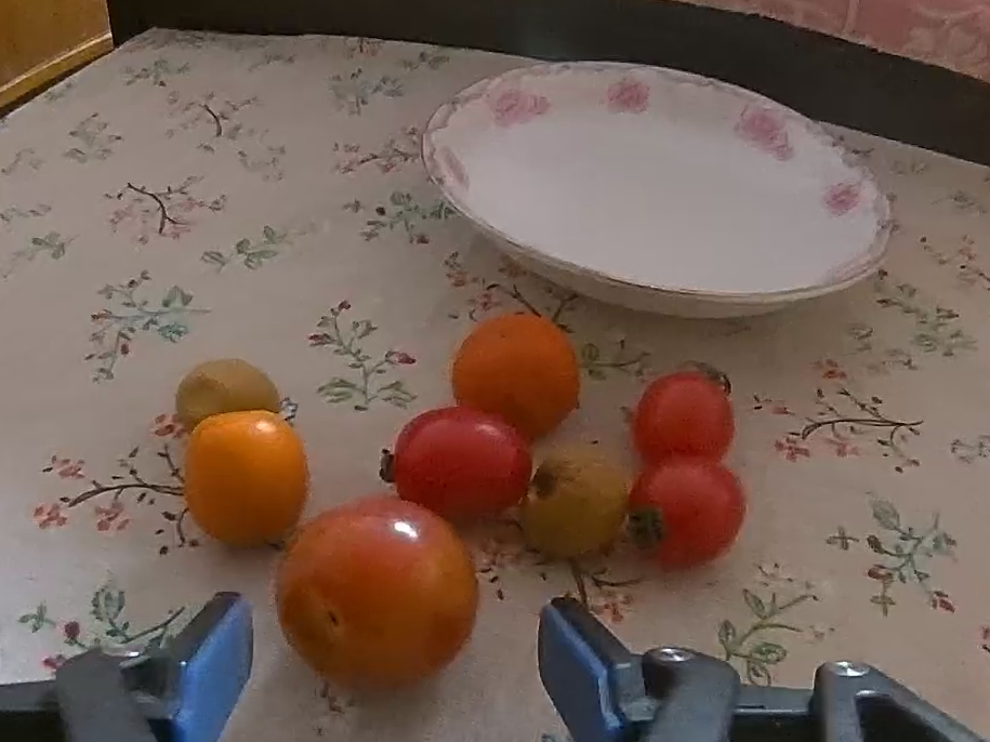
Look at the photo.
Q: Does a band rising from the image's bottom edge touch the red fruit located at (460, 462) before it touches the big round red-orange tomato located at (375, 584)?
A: no
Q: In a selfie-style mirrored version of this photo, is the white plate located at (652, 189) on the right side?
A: no
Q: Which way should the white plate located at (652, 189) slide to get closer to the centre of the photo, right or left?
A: left
